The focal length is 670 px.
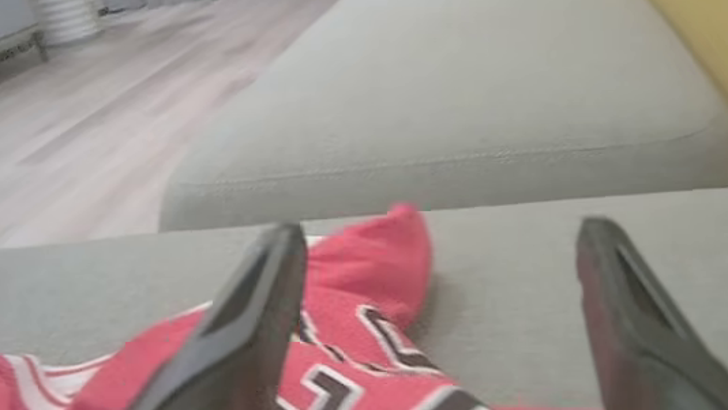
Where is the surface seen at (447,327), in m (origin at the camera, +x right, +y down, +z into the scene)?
(0.037, 0.054, 0.297)

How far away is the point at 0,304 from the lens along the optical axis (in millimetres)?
416

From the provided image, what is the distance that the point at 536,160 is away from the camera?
553 millimetres

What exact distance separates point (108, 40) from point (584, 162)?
10.399ft

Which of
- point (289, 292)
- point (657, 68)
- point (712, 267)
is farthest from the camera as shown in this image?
point (657, 68)

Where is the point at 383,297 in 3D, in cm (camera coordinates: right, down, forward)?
(0.9, 3.9, 28.2)

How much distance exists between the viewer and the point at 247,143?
661mm

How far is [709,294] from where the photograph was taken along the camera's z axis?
0.281 meters

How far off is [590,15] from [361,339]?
0.695m

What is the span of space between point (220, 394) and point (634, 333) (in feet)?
0.166

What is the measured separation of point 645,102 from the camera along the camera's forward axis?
57.5 centimetres

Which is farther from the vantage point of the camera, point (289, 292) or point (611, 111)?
point (611, 111)

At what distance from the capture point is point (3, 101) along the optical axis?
8.352 ft

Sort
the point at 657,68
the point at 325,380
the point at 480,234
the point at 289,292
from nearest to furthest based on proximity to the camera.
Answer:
the point at 289,292 < the point at 325,380 < the point at 480,234 < the point at 657,68

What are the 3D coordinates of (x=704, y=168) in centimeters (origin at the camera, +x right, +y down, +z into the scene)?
(28.0, -3.0, 53.0)

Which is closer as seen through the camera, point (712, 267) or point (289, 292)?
point (289, 292)

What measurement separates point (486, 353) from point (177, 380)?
208 mm

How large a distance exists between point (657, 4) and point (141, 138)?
1375 millimetres

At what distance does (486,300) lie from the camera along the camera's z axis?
0.311 meters

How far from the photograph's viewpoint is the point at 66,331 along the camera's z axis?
1.209 feet

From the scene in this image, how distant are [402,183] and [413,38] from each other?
0.994 feet

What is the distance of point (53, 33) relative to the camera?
3321mm

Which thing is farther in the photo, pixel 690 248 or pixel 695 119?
pixel 695 119
